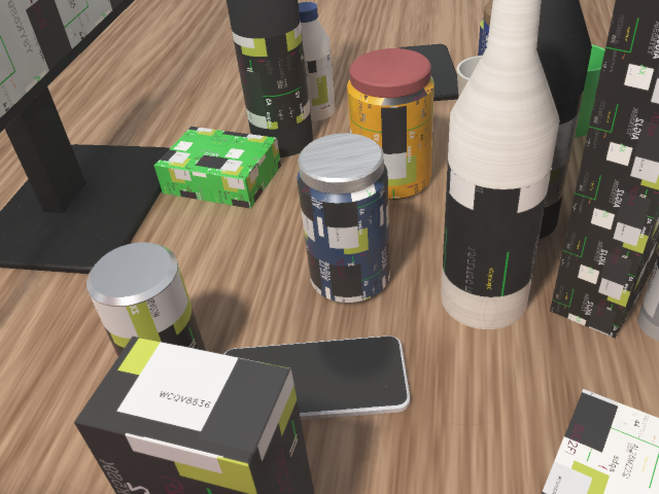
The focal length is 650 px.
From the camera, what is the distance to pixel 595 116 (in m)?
0.44

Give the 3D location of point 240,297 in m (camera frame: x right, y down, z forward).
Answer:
(-0.084, 0.048, 0.615)

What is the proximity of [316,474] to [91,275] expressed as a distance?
0.22m

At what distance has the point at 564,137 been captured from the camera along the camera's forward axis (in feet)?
1.87

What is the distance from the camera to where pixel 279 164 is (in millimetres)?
767

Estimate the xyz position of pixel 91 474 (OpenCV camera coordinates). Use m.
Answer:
(-0.178, 0.170, 0.488)

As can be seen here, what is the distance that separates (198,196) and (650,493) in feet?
1.70

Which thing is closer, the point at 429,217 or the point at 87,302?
the point at 87,302

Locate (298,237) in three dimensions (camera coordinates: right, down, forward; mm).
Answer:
(-32, -10, 675)

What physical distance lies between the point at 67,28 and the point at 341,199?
386 mm

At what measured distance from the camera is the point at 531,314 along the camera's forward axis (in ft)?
1.88

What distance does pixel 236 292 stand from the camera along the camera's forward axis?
24.43 inches

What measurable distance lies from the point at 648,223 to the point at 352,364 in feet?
0.81

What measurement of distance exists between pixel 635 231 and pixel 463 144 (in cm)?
14.2

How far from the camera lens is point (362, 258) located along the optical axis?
1.833 ft

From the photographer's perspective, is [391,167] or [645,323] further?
[391,167]

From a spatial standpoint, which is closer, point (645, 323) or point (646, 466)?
point (646, 466)

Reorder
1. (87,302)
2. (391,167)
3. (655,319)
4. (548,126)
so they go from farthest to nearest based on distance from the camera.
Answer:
(391,167) > (87,302) > (655,319) > (548,126)

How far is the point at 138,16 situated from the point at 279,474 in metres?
1.01

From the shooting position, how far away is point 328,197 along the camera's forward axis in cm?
51.8

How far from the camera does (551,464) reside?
465mm

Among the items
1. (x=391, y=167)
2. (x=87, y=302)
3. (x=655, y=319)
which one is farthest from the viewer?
(x=391, y=167)

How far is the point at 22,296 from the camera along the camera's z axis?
64.0cm
